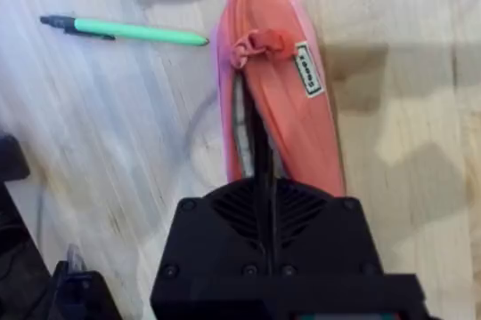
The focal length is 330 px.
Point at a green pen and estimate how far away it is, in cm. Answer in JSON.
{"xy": [79, 27], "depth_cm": 27.6}
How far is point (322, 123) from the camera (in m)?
0.22
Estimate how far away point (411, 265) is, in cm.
30.2
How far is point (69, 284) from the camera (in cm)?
36.6
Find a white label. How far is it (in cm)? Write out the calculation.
Position in the image: (303, 59)
Edges: (297, 43), (316, 95)
Span in pixels = √((316 - 297)² + (95 - 43)²) = 55 px
Physical span ≈ 3.7 cm
Distance = focal length · physical span / span in pixels = 330 · 3.7 / 55 = 22.2 cm
